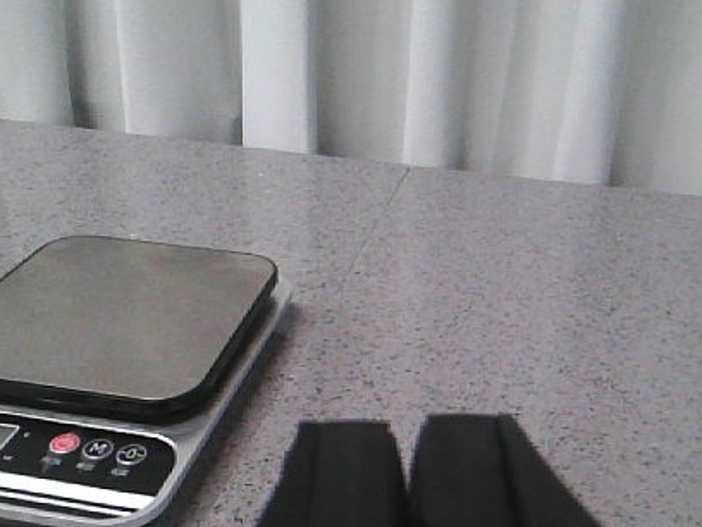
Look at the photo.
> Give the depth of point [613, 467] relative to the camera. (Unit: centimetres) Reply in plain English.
Somewhere near 38.5 cm.
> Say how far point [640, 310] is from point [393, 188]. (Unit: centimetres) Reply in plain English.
Somewhere around 23.6 cm.
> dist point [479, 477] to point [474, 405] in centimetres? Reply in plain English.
Best guess: 33.4 cm.
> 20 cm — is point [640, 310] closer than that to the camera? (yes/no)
no
